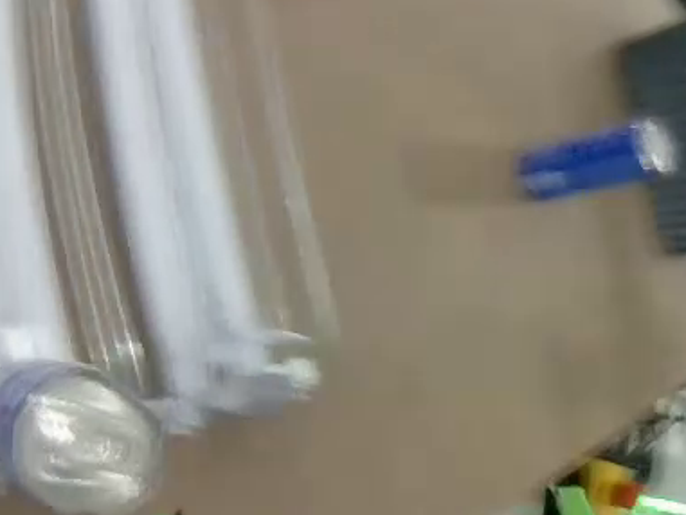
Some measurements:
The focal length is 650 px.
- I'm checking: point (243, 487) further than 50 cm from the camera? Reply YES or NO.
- NO
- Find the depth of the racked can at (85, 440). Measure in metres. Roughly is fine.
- The racked can at (85, 440) sits about 0.20 m away.
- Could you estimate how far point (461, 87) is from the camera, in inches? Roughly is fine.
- 22 in or so.
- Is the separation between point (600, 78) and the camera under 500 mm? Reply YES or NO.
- NO
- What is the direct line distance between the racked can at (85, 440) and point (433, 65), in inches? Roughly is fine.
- The distance is about 17 in.
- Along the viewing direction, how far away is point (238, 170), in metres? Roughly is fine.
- Approximately 0.41 m.
